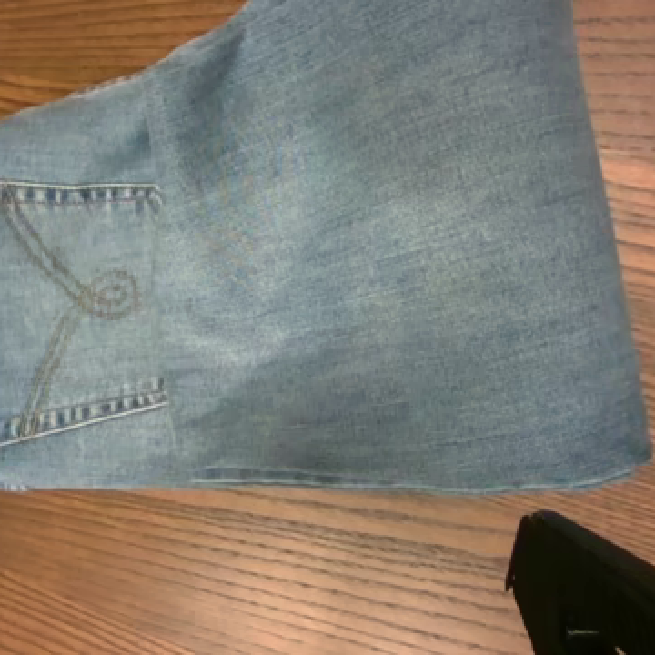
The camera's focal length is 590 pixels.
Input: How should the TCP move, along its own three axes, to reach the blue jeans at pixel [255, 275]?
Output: right by 0.2 cm, down by 2.4 cm, forward by 19.2 cm
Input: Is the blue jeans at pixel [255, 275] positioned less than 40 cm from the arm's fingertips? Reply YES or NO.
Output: YES
